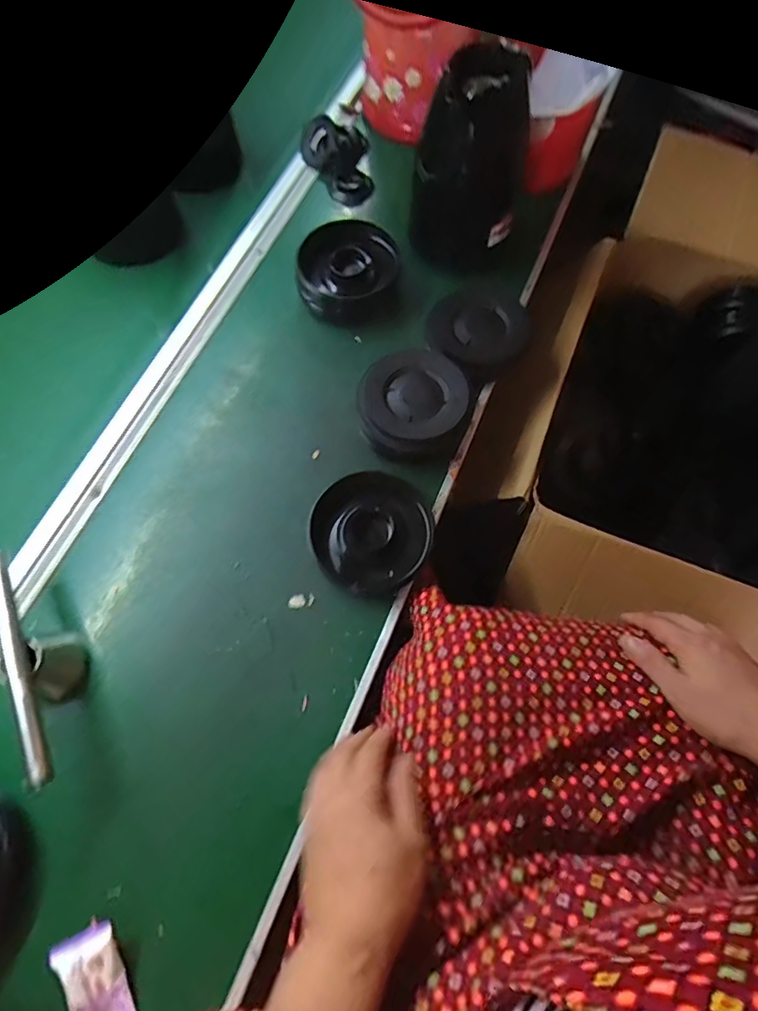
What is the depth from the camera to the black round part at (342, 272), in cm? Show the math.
Opposite edges: (348, 218), (348, 327)
Actual size across the line of sight ≈ 13.1 cm
Apparent size = 327 - 218 = 109 px
Focal length ≈ 530 px
Distance from the camera = focal length × actual size / apparent size = 530 × 13.1 / 109 = 63.7 cm
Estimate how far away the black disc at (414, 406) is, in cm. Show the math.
Opposite edges: (356, 405), (471, 405)
Actual size across the line of sight ≈ 12.4 cm
Apparent size = 471 - 356 = 115 px
Distance from the camera = focal length × actual size / apparent size = 530 × 12.4 / 115 = 57.1 cm
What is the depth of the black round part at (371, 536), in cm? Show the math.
Opposite edges: (370, 471), (370, 600)
Actual size across the line of sight ≈ 12.9 cm
Apparent size = 600 - 471 = 129 px
Distance from the camera = focal length × actual size / apparent size = 530 × 12.9 / 129 = 53.0 cm
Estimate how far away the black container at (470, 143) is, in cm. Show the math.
Opposite edges: (488, 41), (454, 270)
Actual size across the line of sight ≈ 25.7 cm
Apparent size = √((488 - 454)² + (270 - 41)²) = 232 px
Distance from the camera = focal length × actual size / apparent size = 530 × 25.7 / 232 = 58.7 cm
